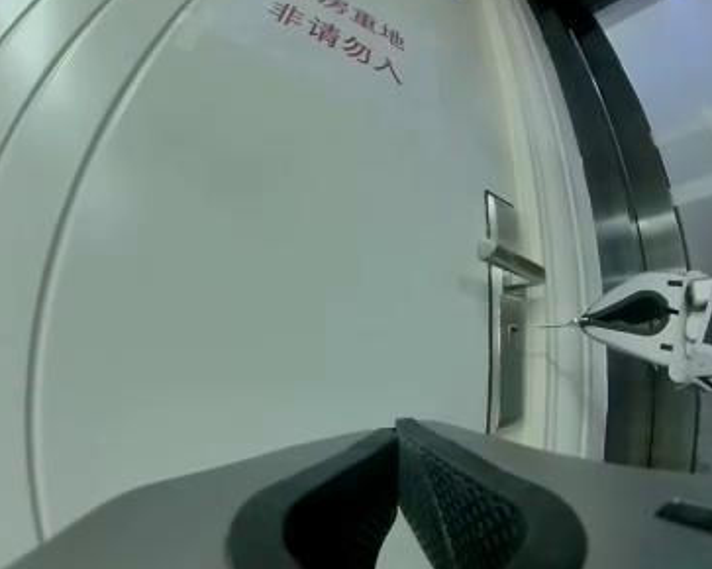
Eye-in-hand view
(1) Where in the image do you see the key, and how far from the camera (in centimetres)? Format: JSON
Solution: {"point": [556, 326], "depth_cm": 37}
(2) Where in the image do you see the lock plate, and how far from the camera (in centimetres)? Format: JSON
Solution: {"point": [497, 373], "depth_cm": 34}
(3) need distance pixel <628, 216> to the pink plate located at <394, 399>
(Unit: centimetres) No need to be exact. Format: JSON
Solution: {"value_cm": null}
